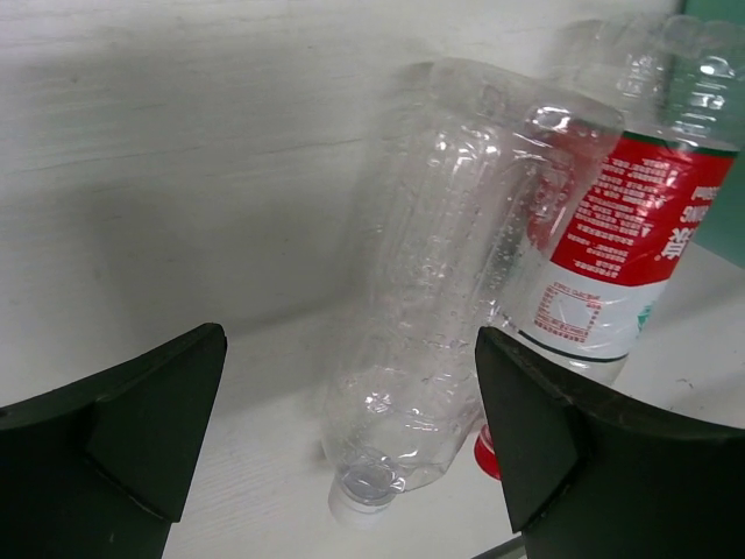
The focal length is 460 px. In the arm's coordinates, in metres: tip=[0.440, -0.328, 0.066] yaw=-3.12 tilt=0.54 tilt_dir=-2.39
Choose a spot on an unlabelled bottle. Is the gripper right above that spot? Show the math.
Unlabelled bottle: pixel (448, 292)
Spot straight below the gripper: (303, 269)
Gap right in the image ≈ 0.071 m
Gap up in the image ≈ -0.029 m
Image right, in the arm's axes = (cos(yaw), sin(yaw)) = (cos(-3.12), sin(-3.12)) = (-1.000, -0.022)
Image up, in the arm's axes = (-sin(yaw), cos(yaw)) = (0.022, -1.000)
Move = gap right × image right + gap up × image up = 0.071 × (-1.000, -0.022) + (-0.029) × (0.022, -1.000) = (-0.072, 0.027) m
Target = tip + move = (0.440, -0.328) + (-0.072, 0.027) = (0.368, -0.301) m
Distance to move = √((-0.072)² + 0.027²) = 0.077 m
Lined up (within 0.02 m)? 0.077 ≥ 0.02, so no
